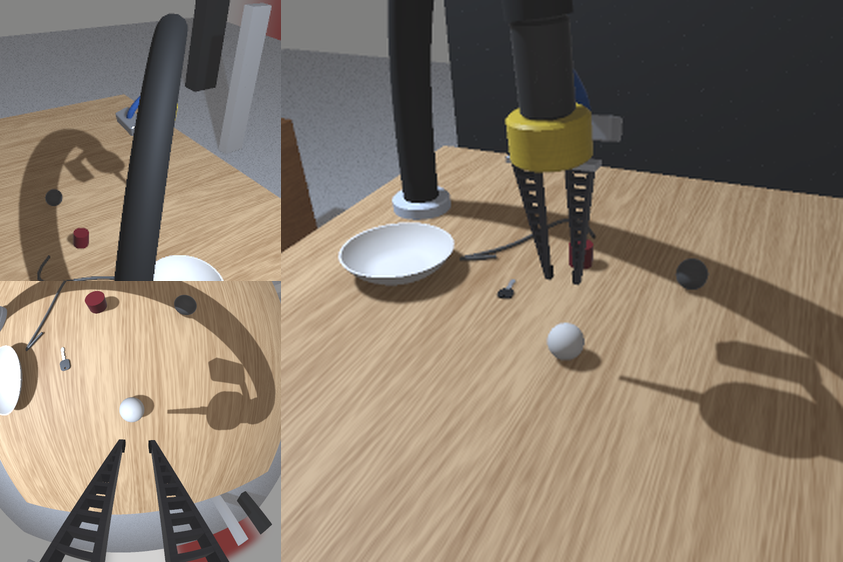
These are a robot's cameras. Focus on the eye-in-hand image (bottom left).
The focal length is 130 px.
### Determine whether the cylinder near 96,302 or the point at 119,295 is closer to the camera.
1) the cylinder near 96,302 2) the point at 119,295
1)

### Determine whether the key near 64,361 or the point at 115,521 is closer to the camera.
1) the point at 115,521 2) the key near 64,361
2)

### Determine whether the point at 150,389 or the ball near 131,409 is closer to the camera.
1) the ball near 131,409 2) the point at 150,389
1)

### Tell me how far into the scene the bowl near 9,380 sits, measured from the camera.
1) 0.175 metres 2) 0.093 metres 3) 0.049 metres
1)

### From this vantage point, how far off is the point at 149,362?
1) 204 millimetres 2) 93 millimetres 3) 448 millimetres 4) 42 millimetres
1)

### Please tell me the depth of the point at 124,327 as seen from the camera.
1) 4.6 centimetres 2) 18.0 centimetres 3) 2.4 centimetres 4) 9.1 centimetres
2)

